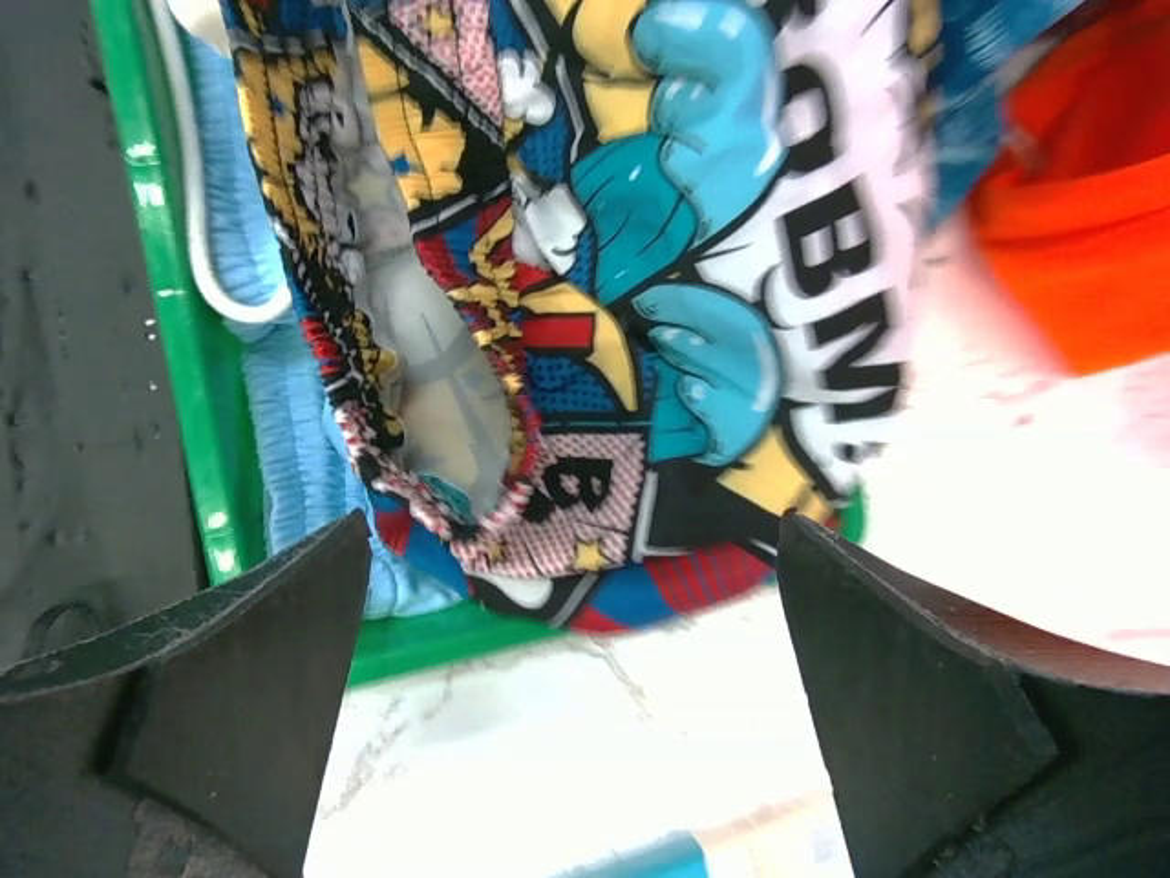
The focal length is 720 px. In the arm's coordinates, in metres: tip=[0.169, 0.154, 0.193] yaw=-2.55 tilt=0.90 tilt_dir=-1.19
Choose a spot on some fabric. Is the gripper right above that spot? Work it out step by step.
Fabric: at (1070, 211)
Spot straight below the gripper: (503, 504)
Error right in the image ~ 0.216 m
Error up in the image ~ 0.109 m
Image right, in the arm's axes = (cos(yaw), sin(yaw)) = (cos(-2.55), sin(-2.55)) = (-0.830, -0.558)
Image up, in the arm's axes = (-sin(yaw), cos(yaw)) = (0.558, -0.830)
Move = error right * image right + error up * image up = 0.216 * (-0.830, -0.558) + 0.109 * (0.558, -0.830) = (-0.118, -0.211) m
New position = tip + move = (0.169, 0.154) + (-0.118, -0.211) = (0.051, -0.057) m
Distance to move = sqrt((-0.118)**2 + (-0.211)**2) = 0.242 m
Lined up (within 0.02 m)? 0.242 >= 0.02, so no
